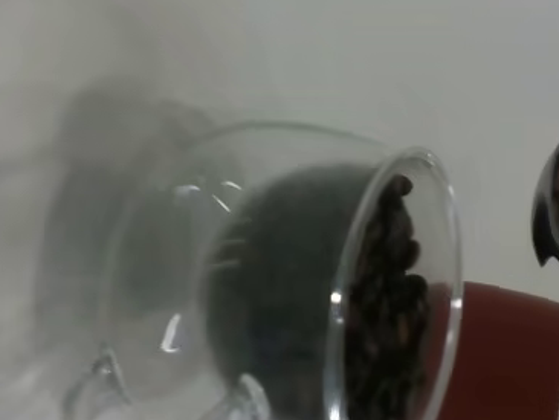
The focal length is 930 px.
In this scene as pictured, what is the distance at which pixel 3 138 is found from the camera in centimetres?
22.7

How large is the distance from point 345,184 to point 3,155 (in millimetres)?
80

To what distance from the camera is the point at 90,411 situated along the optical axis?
0.260 meters

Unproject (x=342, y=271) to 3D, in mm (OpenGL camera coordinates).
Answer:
(14, -14, -212)

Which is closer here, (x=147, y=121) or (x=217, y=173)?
(x=147, y=121)

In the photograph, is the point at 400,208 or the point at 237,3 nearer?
the point at 400,208

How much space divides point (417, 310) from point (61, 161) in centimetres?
10.6

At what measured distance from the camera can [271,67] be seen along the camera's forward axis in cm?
32.4

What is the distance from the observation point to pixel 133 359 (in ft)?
0.886

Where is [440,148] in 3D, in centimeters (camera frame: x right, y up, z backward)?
(8.1, 3.1, -47.1)

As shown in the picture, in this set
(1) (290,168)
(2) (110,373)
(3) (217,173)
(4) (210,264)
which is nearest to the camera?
(4) (210,264)

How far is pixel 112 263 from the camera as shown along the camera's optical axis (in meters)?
0.259

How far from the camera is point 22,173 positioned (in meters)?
0.232

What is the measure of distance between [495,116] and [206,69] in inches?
11.49

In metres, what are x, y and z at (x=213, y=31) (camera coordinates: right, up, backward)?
(-0.020, 0.055, -0.294)

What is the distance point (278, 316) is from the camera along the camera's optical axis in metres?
0.216

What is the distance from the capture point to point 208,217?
29.9 cm

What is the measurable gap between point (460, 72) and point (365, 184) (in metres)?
0.279

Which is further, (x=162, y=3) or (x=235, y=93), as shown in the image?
(x=235, y=93)

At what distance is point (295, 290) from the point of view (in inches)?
8.48

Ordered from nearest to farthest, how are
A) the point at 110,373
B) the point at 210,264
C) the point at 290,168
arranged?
the point at 210,264, the point at 110,373, the point at 290,168

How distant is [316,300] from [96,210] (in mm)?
73

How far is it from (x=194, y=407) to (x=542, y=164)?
416 mm
